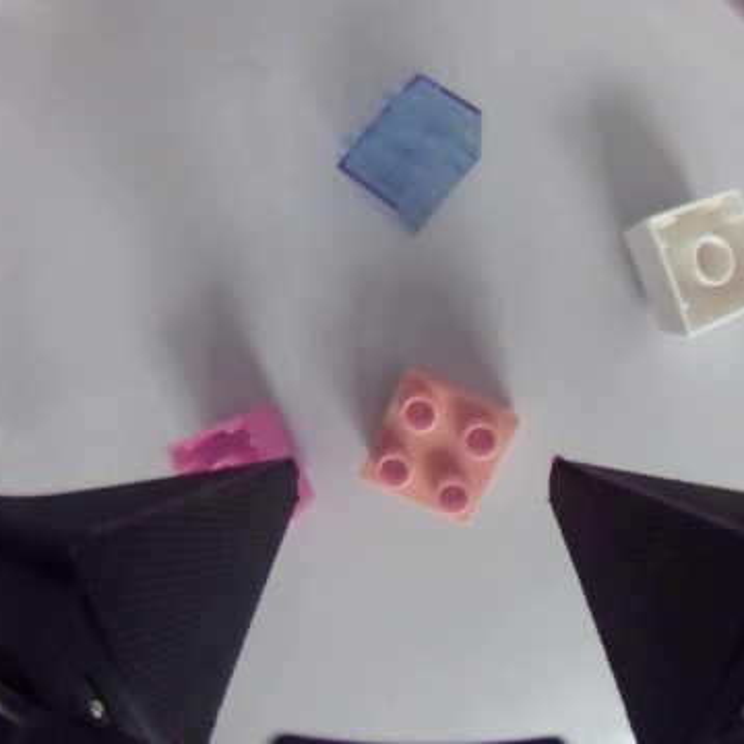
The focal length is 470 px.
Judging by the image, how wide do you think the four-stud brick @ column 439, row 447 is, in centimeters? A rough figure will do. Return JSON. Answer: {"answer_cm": 3}
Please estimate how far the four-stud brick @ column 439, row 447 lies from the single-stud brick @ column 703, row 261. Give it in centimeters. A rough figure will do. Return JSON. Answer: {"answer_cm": 8}
